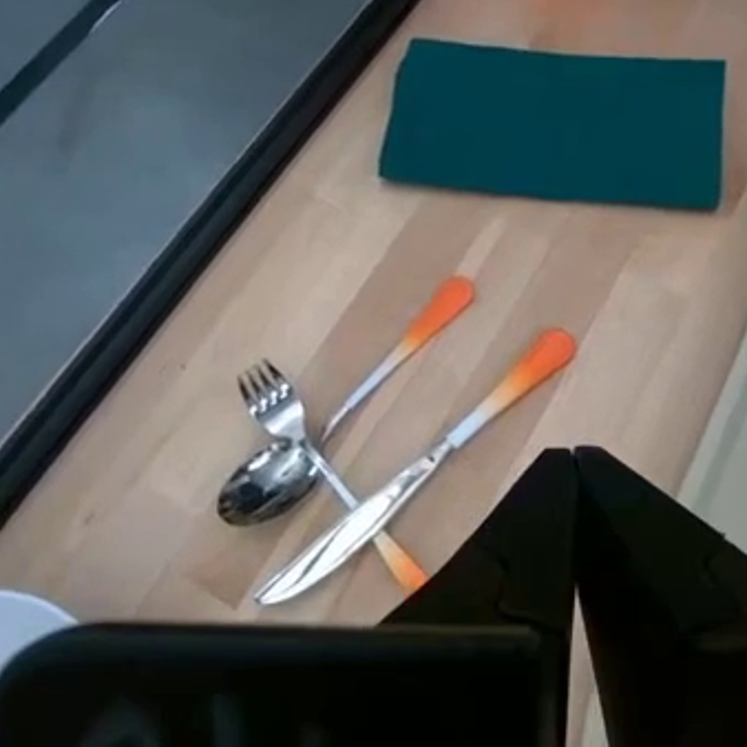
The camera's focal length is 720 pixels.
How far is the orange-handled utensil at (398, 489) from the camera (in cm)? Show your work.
True span ≈ 22.8 cm
Endpoints: (274, 602), (569, 335)
Span in the image = √((569 − 274)² + (602 − 335)²) = 398 px
Distance from the camera = focal length × true span / span in the image = 720 × 22.8 / 398 = 41.2 cm
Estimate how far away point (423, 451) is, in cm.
41.9
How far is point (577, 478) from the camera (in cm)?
9.2
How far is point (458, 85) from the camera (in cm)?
52.0
